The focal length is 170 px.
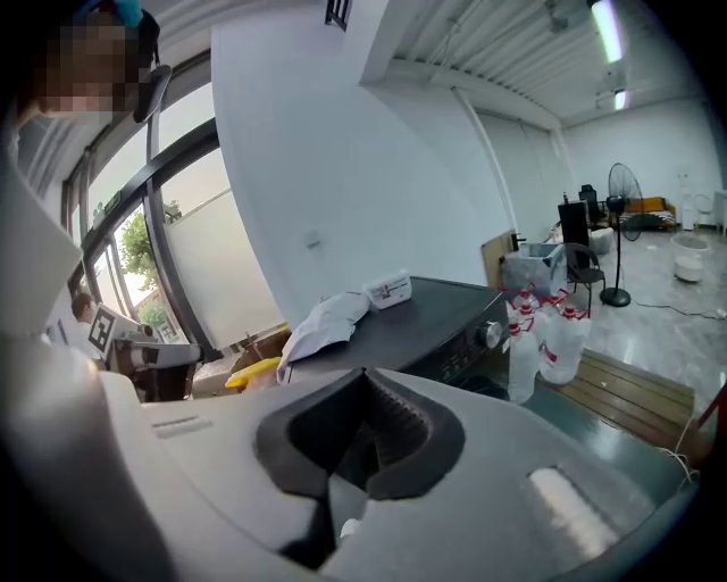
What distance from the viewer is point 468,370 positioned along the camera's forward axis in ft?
1.099

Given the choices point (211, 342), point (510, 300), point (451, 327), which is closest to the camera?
point (451, 327)

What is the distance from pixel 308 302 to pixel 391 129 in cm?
143.9

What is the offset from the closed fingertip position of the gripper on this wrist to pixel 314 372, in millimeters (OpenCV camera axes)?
(-109, 150, 270)

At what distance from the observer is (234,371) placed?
915 millimetres

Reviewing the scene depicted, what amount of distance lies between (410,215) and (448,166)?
0.618m

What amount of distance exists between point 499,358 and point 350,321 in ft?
1.447

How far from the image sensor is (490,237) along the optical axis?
1.371 m

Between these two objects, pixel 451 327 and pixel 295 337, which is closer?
pixel 451 327

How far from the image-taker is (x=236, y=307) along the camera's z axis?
1.295 m

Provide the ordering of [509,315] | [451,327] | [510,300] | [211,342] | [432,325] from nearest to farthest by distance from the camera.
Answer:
[451,327] → [432,325] → [509,315] → [510,300] → [211,342]

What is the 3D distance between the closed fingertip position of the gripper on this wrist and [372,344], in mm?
310

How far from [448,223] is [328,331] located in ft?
4.176

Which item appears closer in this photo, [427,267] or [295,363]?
[295,363]

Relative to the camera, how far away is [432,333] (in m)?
0.346

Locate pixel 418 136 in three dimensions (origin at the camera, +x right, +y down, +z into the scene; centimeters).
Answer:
(45.0, -121.1, 109.0)

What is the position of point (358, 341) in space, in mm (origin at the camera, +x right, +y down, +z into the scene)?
(-12, 145, 441)

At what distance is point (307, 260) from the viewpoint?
3.463ft

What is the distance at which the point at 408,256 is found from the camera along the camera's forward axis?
3.950 ft

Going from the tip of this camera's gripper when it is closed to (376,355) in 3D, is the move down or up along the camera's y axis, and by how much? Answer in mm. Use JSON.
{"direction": "down", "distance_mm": 96}

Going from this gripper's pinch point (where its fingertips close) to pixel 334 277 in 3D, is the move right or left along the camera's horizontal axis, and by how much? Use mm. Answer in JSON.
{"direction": "left", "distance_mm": 178}

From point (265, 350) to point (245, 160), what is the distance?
159.5 centimetres

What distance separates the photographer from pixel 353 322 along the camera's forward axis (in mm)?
527

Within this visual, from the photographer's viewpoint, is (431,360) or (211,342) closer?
(431,360)

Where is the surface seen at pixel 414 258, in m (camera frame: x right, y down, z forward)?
(0.374, -0.207, 1.216)

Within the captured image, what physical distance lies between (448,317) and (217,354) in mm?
1888

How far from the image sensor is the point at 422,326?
38.7 centimetres
